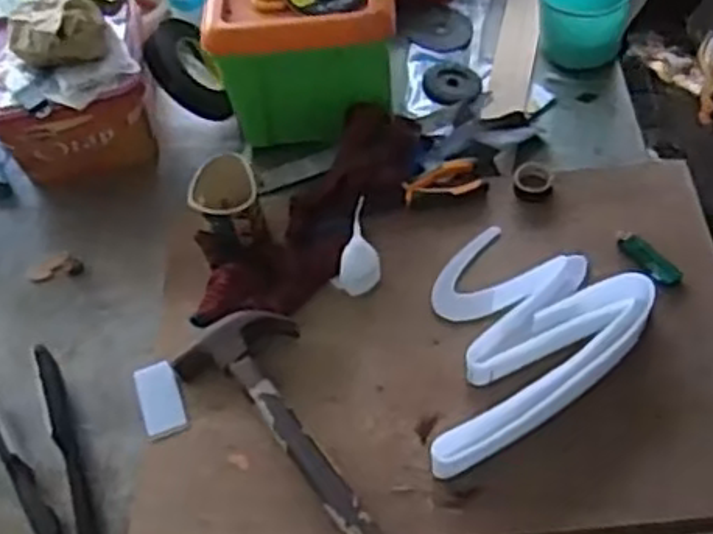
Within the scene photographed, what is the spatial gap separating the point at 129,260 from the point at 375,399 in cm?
34.9

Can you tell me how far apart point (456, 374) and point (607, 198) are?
27.2cm

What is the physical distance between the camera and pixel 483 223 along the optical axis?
0.997 metres

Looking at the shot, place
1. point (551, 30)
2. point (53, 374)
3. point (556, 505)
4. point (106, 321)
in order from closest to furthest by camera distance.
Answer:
1. point (556, 505)
2. point (53, 374)
3. point (106, 321)
4. point (551, 30)

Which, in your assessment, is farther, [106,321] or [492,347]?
[106,321]

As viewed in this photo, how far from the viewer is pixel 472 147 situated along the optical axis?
1039 millimetres

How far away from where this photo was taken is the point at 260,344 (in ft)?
3.001

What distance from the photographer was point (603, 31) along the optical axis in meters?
1.092

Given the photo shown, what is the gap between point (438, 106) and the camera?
1092mm

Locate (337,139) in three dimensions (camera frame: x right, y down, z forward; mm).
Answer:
(-23, -153, 1075)

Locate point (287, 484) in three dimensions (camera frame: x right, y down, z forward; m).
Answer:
(-0.062, 0.197, 0.830)

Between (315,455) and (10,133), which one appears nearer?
(315,455)

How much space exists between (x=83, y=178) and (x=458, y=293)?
19.04 inches

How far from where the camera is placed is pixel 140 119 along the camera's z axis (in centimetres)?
109.2

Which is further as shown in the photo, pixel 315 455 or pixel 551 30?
pixel 551 30

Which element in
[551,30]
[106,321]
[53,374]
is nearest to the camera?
[53,374]

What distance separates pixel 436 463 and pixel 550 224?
12.30 inches

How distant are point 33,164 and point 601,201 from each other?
663mm

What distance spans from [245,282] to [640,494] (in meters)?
0.445

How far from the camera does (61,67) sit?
104.1 cm

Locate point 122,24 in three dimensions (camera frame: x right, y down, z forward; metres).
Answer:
(-0.280, -0.291, 1.094)

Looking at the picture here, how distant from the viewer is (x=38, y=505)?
85.9 centimetres

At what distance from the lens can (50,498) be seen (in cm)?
87.5
